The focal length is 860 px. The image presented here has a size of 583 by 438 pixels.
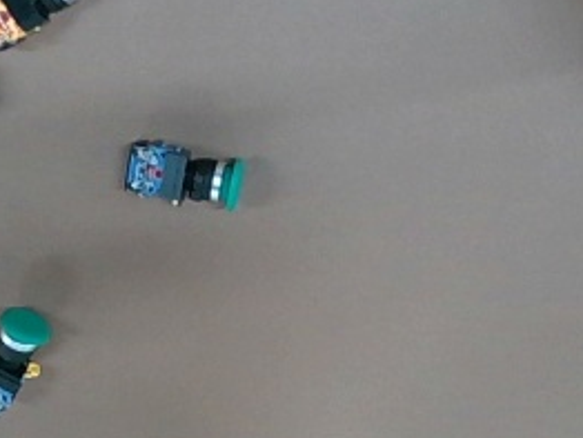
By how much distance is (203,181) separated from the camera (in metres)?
0.590

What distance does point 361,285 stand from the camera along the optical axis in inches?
25.21

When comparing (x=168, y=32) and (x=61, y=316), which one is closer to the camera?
(x=168, y=32)

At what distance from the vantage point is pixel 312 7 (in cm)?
58.2

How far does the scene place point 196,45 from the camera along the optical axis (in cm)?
58.7

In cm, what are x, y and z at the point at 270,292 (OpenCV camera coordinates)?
(-1.7, 5.3, 64.1)

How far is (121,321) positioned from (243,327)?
9.2 cm

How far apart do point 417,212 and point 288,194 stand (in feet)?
0.307

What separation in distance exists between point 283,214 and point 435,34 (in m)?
0.165

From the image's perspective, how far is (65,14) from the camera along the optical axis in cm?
57.9

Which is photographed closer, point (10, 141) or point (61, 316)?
point (10, 141)

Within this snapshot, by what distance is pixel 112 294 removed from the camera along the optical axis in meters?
0.638

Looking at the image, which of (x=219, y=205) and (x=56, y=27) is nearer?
(x=56, y=27)

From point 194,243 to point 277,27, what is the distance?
167 millimetres

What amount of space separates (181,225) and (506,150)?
237 mm

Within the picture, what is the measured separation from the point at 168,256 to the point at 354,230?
0.451 ft

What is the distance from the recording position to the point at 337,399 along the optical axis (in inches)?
26.22

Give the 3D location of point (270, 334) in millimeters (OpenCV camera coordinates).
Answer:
(-17, 86, 650)

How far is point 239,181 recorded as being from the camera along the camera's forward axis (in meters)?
0.590

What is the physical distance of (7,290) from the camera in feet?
2.086

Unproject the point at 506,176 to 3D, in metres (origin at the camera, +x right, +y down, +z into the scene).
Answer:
(0.151, -0.031, 0.619)
